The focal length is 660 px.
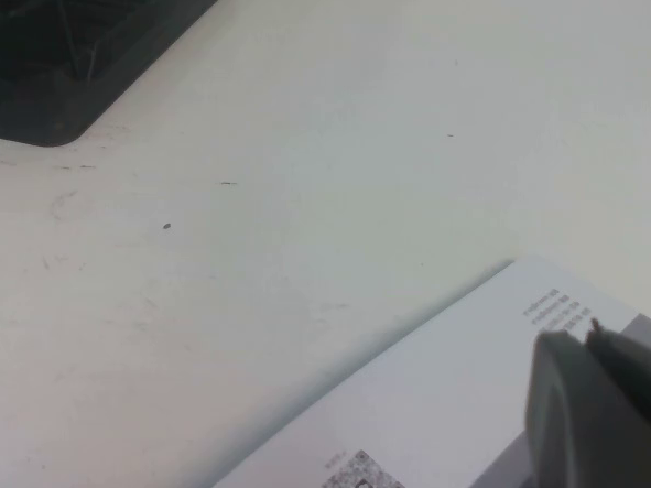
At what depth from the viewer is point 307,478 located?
0.707 ft

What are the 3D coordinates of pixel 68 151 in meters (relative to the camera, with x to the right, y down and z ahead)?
(-0.149, -0.054, 0.389)

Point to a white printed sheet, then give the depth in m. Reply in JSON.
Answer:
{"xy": [423, 420], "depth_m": 0.241}

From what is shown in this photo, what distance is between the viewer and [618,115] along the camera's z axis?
17.76 inches

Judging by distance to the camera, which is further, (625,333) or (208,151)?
(208,151)

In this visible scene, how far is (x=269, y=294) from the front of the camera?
12.03 inches

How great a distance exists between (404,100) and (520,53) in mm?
127

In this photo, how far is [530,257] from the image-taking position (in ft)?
1.09

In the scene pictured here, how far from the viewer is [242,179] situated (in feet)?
1.23

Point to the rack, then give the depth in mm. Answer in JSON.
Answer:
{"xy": [57, 56], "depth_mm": 404}

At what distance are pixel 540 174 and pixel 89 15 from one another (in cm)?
31.6

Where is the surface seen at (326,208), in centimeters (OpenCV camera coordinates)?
(0.1, -1.9, 35.8)

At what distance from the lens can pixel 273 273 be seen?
0.32 meters

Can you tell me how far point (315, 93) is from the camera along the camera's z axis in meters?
0.46

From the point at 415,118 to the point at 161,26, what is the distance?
0.20 m

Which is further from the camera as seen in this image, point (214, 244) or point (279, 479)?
point (214, 244)

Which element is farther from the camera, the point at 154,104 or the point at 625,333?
the point at 154,104

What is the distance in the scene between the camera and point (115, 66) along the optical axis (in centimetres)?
43.3

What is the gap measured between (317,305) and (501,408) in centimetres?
9.3
